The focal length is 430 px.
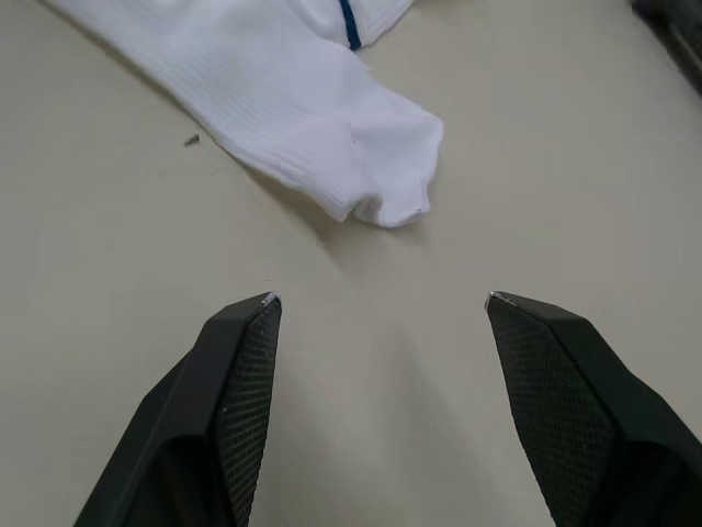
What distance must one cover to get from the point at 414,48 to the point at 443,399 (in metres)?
0.177

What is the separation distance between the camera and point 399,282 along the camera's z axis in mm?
156

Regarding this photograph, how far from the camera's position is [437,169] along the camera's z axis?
0.189 metres

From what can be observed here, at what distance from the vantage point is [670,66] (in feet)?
1.305

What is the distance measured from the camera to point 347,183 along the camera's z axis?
147mm

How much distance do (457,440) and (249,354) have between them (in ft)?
0.283

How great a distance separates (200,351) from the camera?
0.069 metres

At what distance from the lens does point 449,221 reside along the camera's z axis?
18.0 cm

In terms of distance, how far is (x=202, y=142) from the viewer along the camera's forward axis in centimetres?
14.7

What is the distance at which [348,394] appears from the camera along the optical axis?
129 millimetres

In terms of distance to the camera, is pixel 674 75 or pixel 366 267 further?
pixel 674 75

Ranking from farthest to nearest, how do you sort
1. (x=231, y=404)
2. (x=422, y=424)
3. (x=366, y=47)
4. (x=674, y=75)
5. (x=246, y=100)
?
(x=674, y=75) > (x=366, y=47) > (x=246, y=100) > (x=422, y=424) > (x=231, y=404)

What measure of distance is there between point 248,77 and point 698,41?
1.462ft

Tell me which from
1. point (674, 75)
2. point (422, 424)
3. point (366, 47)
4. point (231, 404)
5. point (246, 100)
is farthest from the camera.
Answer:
point (674, 75)

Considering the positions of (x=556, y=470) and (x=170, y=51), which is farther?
(x=170, y=51)

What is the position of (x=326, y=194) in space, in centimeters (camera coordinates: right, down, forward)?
(-0.8, -2.2, 14.4)

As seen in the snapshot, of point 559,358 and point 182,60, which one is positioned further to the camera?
point 182,60

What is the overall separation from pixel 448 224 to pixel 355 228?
0.043 meters

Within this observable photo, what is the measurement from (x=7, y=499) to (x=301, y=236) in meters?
0.100

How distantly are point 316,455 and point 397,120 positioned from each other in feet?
0.441

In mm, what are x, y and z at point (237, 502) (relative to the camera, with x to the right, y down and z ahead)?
(-18, 38, 66)

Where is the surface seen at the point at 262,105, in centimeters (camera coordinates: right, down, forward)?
(-3.4, -5.9, 16.4)

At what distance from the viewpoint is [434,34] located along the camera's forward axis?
23.6cm
